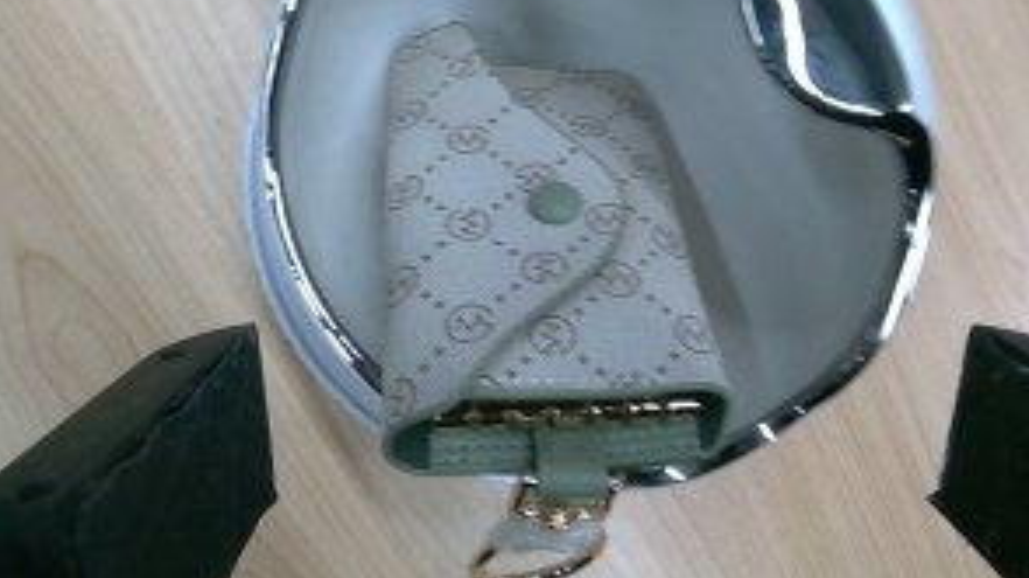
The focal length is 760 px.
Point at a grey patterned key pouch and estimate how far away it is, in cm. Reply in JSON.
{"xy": [554, 387], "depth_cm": 13.1}
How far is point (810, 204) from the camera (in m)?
0.16
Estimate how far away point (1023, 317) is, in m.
0.28
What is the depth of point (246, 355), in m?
0.09
